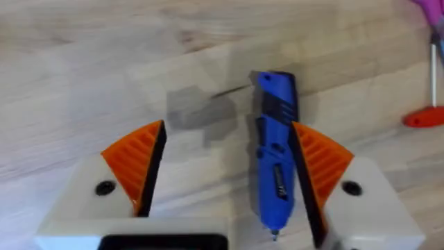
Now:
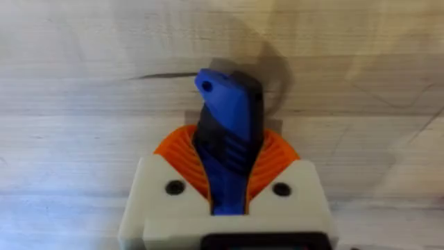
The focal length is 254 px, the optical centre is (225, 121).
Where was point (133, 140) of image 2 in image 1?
[208, 144]
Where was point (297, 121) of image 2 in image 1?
[302, 101]
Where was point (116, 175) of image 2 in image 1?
[199, 175]
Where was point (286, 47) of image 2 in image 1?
[284, 61]
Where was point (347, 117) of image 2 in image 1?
[329, 90]
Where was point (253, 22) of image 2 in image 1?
[264, 53]
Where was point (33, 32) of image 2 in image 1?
[142, 91]
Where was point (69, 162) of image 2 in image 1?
[165, 175]
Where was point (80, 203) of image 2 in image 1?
[175, 209]
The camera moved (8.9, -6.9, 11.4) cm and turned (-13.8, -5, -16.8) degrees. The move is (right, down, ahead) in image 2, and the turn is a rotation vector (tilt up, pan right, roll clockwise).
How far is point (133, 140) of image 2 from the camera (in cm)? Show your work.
Match in image 1: (208, 144)
Lens distortion: small
Without the rotation = (208, 144) rotated by (13.8, 5, 16.8) degrees = (233, 81)
Parallax in x = 233 - 133 = 100 px
Pixels from centre = 233 - 225 = 8 px
Depth = (focal length * move right - pixels from centre * move ahead) / parallax = (254 * 8.9 - 8 * 11.4) / 100 = (2260.6 - 91.2) / 100 = 2169.4 / 100 = 21.7 cm
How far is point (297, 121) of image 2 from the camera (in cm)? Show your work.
Match in image 1: (302, 101)
Lens distortion: small
Without the rotation = (302, 101) rotated by (13.8, 5, 16.8) degrees = (342, 65)
Parallax in y = 65 - 121 = -56 px
Pixels from centre = 65 - 121 = -56 px
Depth = (focal length * move down - pixels from centre * move ahead) / parallax = (254 * (-6.9) - (-56) * 11.4) / (-56) = (-1752.6 - (-638.4)) / (-56) = -1114.2 / (-56) = 19.9 cm
